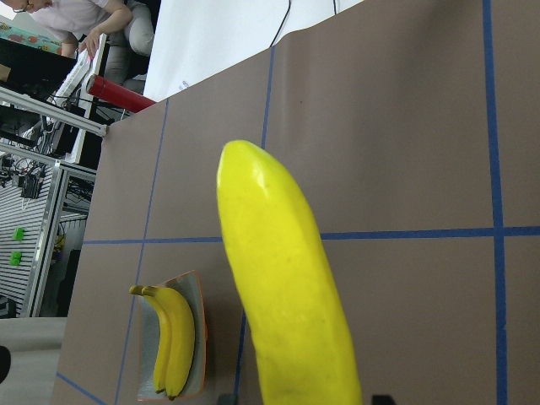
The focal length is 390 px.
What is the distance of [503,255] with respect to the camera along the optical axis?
1.413 feet

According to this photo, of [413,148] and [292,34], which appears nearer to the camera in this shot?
[413,148]

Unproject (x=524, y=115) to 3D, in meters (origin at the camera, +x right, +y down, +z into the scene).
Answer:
(0.293, -0.099, 0.448)

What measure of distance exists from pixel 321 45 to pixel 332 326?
667 mm

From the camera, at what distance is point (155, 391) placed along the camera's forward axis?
2.229 feet

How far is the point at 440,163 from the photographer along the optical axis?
50.5 cm

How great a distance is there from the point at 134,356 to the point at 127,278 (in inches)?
7.92

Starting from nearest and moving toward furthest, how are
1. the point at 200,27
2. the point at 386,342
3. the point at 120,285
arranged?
the point at 386,342
the point at 120,285
the point at 200,27

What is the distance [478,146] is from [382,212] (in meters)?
0.146

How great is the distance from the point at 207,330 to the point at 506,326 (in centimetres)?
50.5

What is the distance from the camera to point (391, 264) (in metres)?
0.520

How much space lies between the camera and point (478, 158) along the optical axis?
0.473 metres

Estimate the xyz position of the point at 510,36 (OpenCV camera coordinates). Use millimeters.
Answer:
(296, -203, 478)

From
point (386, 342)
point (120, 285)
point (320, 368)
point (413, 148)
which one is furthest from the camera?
point (120, 285)

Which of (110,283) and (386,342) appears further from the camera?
(110,283)

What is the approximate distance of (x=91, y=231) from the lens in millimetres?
1237

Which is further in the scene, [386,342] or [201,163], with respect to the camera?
[201,163]

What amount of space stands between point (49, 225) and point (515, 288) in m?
1.850

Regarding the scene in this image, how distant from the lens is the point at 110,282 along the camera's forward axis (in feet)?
3.510

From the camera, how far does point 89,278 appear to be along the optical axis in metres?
1.172

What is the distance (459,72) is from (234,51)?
0.731 meters

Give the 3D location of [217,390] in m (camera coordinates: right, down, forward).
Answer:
(-0.093, 0.333, 0.685)

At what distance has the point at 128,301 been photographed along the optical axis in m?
0.980
